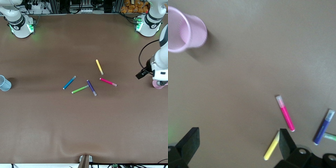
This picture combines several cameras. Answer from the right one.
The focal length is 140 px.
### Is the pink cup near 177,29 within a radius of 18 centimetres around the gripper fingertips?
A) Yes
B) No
B)

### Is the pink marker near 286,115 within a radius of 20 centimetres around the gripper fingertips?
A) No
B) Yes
A)

